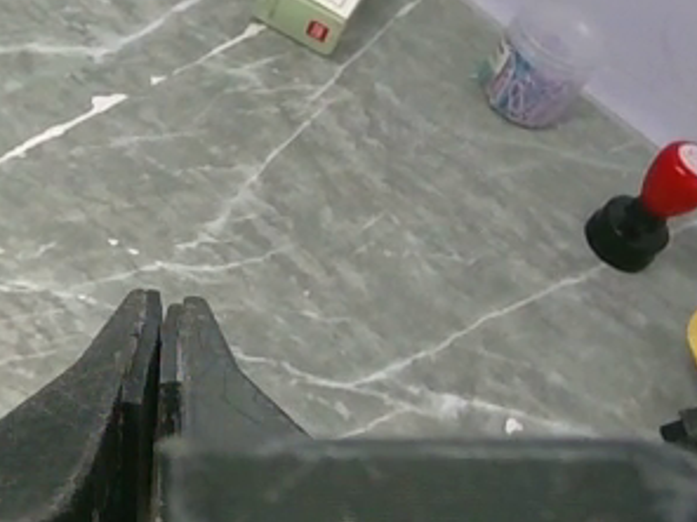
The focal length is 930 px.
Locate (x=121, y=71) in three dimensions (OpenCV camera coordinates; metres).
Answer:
(-0.126, -0.105, 0.499)

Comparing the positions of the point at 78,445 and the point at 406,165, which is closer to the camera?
the point at 78,445

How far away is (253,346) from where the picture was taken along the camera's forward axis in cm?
43.0

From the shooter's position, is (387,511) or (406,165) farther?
(406,165)

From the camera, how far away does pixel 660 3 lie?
2.031ft

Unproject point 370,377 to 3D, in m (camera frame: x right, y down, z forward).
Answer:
(0.009, 0.054, 0.446)

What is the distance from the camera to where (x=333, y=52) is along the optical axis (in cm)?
57.3

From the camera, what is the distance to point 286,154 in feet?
1.670

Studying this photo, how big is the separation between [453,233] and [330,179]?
73 mm

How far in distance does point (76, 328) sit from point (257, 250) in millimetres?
104

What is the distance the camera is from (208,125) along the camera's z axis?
49.9 cm

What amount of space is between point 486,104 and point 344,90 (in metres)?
0.097

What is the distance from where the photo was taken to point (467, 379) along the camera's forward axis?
18.40 inches

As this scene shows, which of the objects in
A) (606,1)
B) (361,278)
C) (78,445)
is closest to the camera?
(78,445)

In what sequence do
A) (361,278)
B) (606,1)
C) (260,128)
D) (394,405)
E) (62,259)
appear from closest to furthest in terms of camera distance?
1. (62,259)
2. (394,405)
3. (361,278)
4. (260,128)
5. (606,1)

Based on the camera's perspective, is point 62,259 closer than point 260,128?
Yes

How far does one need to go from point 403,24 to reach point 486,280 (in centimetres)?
20.2

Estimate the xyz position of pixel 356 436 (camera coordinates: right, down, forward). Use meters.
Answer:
(0.002, 0.079, 0.431)

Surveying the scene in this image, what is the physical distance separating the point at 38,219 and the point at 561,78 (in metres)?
0.324

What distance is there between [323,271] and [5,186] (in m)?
0.163

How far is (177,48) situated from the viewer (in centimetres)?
52.5

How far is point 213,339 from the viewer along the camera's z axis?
0.118m

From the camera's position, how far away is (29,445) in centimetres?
8.2
